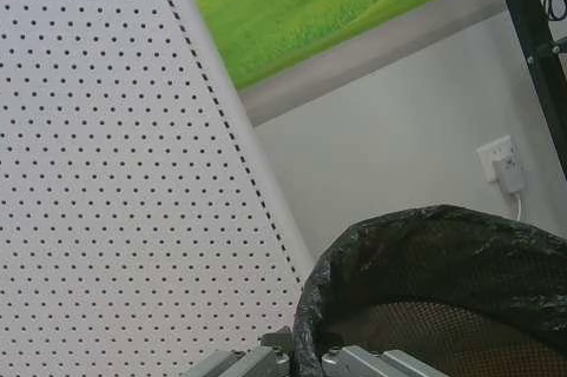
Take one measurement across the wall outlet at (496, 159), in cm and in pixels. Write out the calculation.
Actual span ≈ 7.7 cm
Endpoints: (482, 165), (515, 153)
Apparent span = √((515 - 482)² + (165 - 153)²) = 35 px
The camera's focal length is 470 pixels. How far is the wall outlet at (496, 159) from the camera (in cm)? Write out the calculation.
Distance from the camera = focal length × actual span / apparent span = 470 × 7.7 / 35 = 103.4 cm
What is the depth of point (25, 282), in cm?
53.9
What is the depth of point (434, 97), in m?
1.056
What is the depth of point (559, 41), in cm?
85.5
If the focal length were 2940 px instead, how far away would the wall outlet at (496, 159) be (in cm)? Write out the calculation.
Distance from the camera = focal length × actual span / apparent span = 2940 × 7.7 / 35 = 646.8 cm
